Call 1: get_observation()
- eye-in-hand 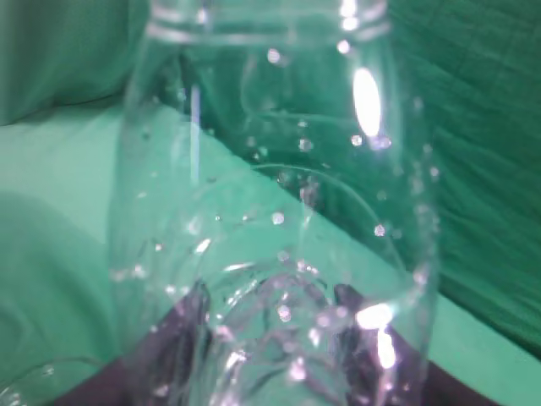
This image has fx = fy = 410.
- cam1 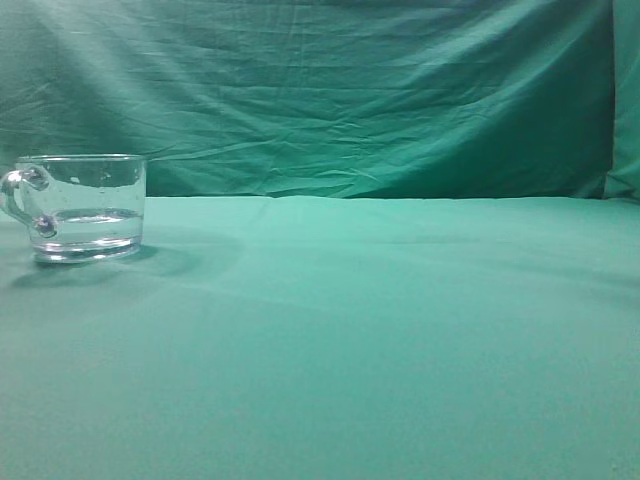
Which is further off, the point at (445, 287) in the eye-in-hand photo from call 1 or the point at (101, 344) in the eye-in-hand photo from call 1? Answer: point at (445, 287) in the eye-in-hand photo from call 1
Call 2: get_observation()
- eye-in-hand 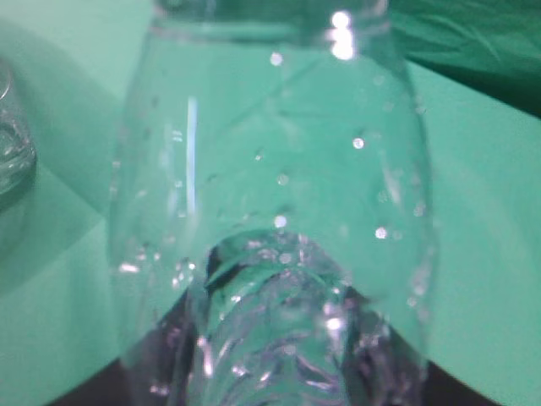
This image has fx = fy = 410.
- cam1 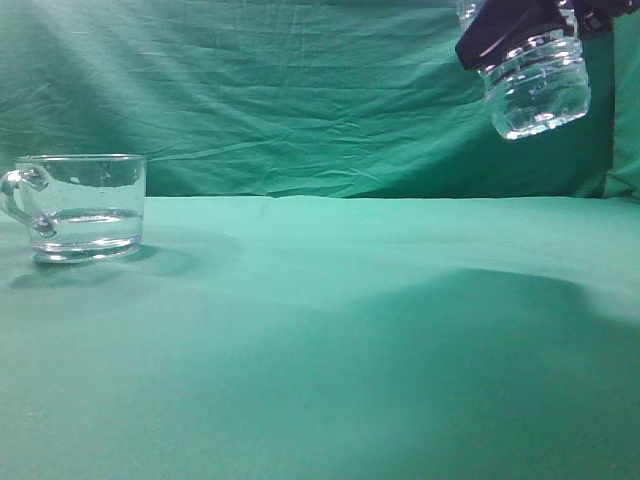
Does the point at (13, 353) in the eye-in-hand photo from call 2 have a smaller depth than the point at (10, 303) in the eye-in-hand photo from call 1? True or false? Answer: True.
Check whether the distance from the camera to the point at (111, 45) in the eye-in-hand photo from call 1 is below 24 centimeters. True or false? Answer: False.
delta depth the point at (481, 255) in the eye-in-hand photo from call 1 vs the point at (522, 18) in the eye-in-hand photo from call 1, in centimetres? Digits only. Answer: 11.6
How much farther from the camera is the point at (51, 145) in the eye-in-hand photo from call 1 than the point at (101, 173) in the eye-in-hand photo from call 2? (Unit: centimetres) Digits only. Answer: 25.1
